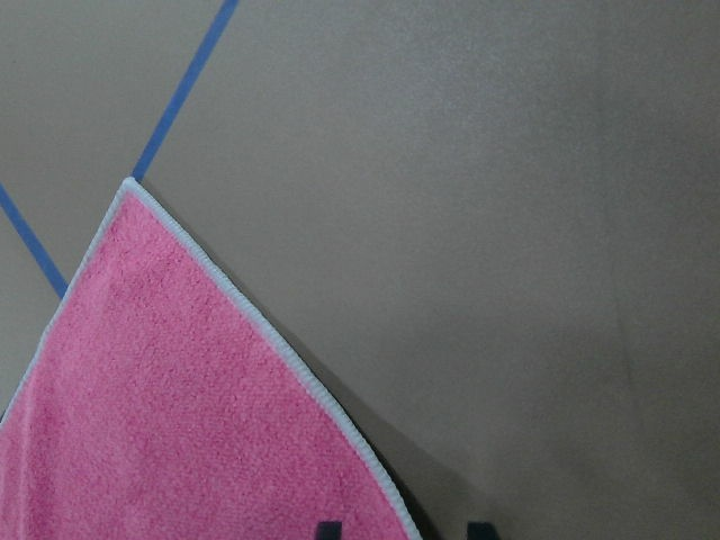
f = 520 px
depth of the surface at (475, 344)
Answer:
About 0.171 metres
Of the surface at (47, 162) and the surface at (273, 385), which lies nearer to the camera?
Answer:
The surface at (273, 385)
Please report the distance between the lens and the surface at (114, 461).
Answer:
About 0.252 metres
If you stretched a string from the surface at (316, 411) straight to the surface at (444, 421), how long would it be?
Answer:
About 0.049 metres
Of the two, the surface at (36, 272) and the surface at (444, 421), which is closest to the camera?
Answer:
The surface at (444, 421)
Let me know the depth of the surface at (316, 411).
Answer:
About 0.194 metres
